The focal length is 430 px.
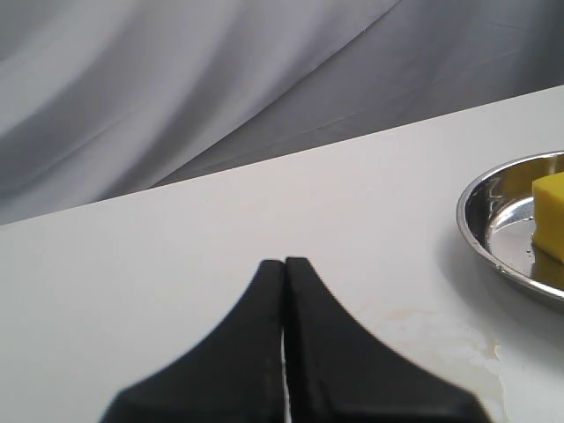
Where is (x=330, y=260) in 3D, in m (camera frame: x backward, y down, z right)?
(-0.415, 0.066, 0.048)

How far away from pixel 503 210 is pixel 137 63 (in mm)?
807

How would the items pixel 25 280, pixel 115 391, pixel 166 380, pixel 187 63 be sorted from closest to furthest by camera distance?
pixel 166 380, pixel 115 391, pixel 25 280, pixel 187 63

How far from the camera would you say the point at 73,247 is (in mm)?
546

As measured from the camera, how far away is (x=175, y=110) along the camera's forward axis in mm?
1019

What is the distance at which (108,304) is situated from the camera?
0.44 metres

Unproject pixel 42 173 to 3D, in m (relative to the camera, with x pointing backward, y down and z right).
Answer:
(-1.031, -0.044, -0.560)

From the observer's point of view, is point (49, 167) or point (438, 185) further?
point (49, 167)

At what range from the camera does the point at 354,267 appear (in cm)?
39.8

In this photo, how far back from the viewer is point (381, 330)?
1.084 feet

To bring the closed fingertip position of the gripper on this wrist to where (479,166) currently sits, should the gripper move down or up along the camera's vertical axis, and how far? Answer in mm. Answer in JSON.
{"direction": "up", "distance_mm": 61}

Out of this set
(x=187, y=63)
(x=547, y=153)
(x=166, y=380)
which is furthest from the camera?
(x=187, y=63)

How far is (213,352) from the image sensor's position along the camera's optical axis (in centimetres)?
7.0

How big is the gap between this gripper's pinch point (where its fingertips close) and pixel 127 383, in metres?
0.26

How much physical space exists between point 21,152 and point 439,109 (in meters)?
0.99

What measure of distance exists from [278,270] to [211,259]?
1.201ft

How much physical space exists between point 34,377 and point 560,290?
0.41 m

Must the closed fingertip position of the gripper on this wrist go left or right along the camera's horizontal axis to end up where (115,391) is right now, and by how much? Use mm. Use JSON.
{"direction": "left", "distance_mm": 122}

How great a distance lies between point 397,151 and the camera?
0.57 meters

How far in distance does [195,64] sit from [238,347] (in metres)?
0.97

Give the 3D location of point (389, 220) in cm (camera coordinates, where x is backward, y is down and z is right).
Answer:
(-44.7, 3.0, 11.3)

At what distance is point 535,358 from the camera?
28.5cm

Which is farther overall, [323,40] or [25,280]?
[323,40]

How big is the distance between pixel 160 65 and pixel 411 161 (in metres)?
0.65

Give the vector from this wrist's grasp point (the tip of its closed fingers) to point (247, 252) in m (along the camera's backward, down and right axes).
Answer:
(-0.340, 0.032, -0.037)

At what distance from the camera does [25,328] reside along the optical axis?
0.43m
